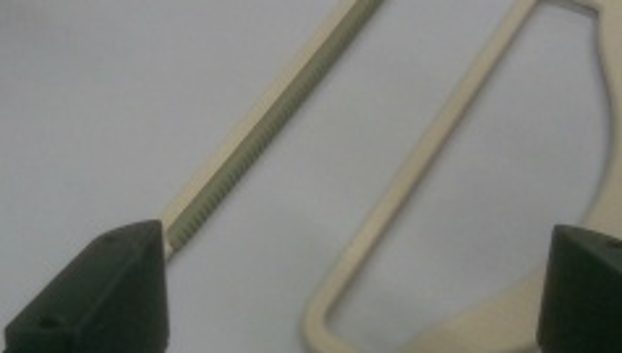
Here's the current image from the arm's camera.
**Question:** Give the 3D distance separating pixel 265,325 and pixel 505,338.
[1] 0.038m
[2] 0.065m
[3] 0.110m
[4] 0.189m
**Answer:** 2

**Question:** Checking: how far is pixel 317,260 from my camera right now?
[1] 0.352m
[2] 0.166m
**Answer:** 2

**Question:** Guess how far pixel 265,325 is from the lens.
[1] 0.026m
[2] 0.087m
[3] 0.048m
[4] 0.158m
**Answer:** 4

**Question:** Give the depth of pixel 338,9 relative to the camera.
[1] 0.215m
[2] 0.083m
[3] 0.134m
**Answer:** 1

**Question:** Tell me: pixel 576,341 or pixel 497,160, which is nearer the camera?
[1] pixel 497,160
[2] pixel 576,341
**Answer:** 2

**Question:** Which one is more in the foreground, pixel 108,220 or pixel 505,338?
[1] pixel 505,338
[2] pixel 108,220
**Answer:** 1

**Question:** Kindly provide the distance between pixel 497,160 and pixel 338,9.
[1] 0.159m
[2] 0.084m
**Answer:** 2

